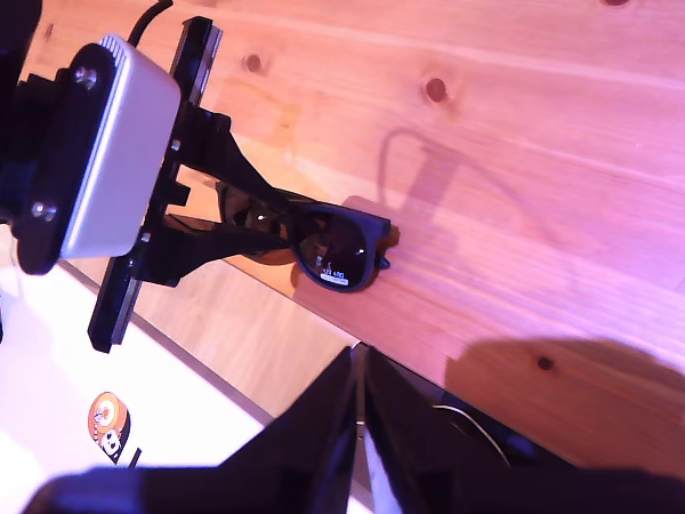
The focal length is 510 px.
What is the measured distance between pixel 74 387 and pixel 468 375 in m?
0.292

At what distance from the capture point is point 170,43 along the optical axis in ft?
1.487

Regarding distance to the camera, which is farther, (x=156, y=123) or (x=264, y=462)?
(x=156, y=123)

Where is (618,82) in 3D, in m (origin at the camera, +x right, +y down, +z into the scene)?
(0.134, -0.085, 0.251)

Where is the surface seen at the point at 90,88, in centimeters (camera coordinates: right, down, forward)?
(-7.5, -5.0, 15.7)

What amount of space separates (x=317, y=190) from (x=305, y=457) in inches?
10.34

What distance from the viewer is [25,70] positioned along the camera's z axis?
0.584m

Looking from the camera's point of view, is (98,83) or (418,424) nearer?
(418,424)

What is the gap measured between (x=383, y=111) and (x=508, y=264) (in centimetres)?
12.7

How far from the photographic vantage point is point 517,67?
280 mm

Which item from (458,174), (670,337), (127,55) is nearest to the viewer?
(127,55)

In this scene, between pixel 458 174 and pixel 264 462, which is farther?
pixel 458 174

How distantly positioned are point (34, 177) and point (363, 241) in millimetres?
157

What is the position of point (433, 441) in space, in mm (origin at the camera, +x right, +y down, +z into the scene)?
(15, 30, 85)

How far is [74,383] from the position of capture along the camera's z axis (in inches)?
15.24

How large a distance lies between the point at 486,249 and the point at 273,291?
0.139 meters

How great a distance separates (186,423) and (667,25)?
341 millimetres

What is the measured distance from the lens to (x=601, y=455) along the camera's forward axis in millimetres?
220

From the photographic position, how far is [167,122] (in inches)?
6.79

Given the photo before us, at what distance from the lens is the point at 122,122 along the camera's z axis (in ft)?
0.521

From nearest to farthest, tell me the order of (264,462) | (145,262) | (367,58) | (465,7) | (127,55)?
(264,462) < (127,55) < (145,262) < (465,7) < (367,58)

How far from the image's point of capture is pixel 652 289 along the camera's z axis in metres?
0.224

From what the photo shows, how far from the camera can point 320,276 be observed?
0.300m
